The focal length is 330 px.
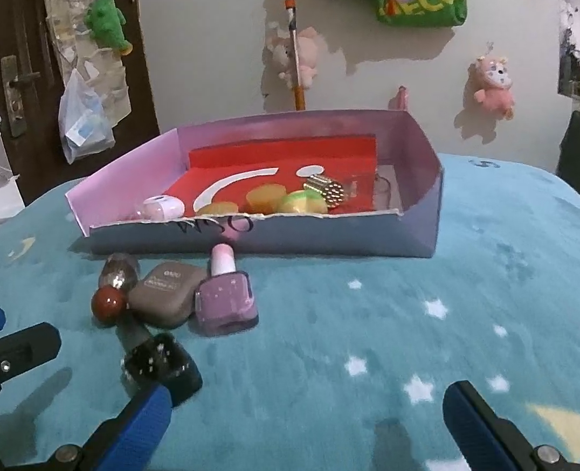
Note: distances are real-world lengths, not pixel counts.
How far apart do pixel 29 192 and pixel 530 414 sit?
111.1 cm

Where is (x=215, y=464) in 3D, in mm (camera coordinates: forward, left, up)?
(114, 33, -96)

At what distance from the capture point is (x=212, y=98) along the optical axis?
1.318m

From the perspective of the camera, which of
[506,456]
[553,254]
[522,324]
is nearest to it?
[506,456]

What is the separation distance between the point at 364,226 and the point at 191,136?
12.81 inches

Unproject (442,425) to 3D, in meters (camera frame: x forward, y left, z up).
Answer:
(0.115, -0.067, -0.081)

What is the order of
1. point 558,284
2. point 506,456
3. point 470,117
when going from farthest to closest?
1. point 470,117
2. point 558,284
3. point 506,456

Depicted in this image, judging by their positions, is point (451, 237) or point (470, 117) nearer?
point (451, 237)

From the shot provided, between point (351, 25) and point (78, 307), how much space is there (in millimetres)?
1259

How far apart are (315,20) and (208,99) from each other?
0.554 meters

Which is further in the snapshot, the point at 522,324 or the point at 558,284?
the point at 558,284

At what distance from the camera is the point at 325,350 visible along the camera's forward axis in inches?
6.44

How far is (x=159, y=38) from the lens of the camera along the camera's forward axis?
1192 millimetres

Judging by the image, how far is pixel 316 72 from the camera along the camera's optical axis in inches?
46.71

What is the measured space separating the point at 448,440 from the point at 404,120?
349 mm

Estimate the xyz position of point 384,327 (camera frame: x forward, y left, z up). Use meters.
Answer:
(0.172, -0.052, -0.050)

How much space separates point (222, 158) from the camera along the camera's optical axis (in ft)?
1.443

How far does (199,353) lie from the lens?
0.172 meters

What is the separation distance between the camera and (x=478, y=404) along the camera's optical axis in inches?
3.05

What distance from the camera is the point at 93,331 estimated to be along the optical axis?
7.75 inches

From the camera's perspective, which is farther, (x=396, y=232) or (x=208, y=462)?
(x=396, y=232)

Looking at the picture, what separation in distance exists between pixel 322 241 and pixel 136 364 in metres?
0.143

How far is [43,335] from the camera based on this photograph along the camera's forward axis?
4.86 inches
